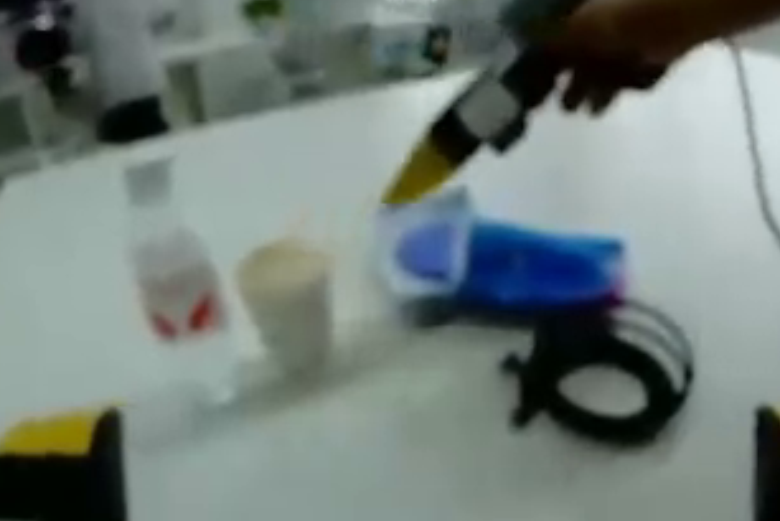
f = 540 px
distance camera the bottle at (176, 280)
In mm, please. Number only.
297
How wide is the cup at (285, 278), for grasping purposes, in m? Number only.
0.056
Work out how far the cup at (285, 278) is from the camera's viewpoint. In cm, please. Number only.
34.9
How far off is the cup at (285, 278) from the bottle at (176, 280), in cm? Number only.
7.7
